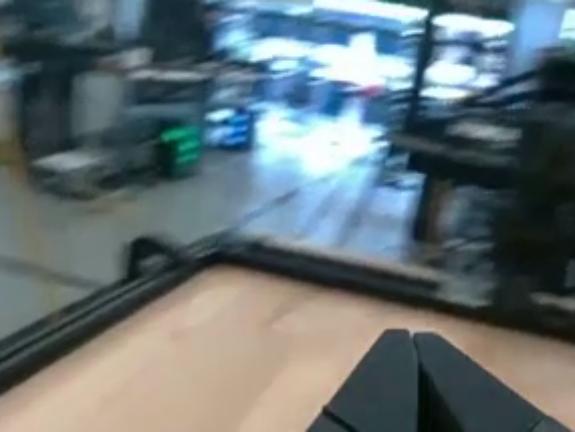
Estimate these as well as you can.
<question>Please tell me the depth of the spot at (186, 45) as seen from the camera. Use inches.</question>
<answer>About 194.8in.</answer>
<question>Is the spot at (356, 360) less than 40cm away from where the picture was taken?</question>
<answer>no</answer>
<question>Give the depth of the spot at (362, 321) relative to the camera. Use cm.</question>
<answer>69.0cm or so.</answer>
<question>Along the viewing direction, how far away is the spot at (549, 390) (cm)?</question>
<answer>I'd estimate 58.3cm.</answer>
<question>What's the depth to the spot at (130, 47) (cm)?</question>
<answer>450.6cm, roughly.</answer>
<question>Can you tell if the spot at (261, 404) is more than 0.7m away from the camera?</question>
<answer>no</answer>
